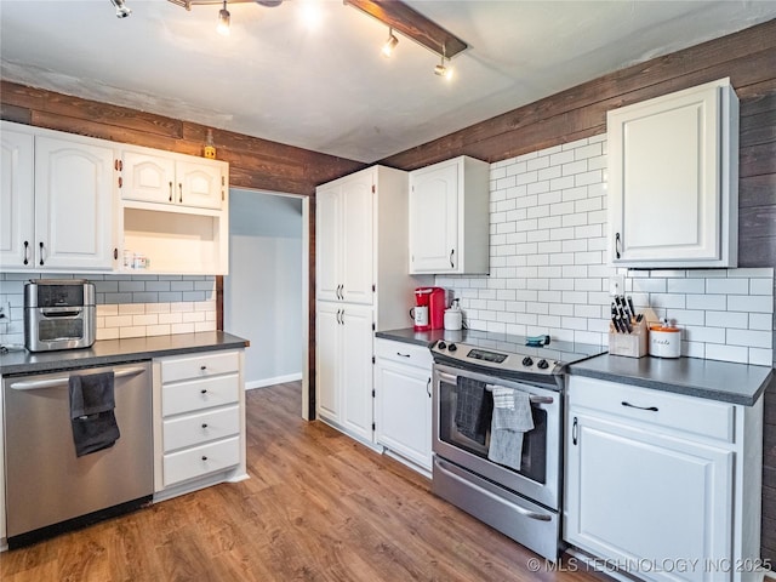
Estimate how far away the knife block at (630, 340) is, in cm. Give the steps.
Opposite edges: (644, 317), (644, 356)
Physical size ≈ 20.3 cm
Size in the image = 356 - 317 = 39 px
Focal length ≈ 410 px
Depth = focal length * physical size / size in the image = 410 * 20.3 / 39 = 213.4 cm
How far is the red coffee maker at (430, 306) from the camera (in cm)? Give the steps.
Opposite edges: (428, 286), (428, 331)
Physical size ≈ 35.7 cm
Size in the image = 331 - 286 = 45 px
Depth = focal length * physical size / size in the image = 410 * 35.7 / 45 = 325.3 cm
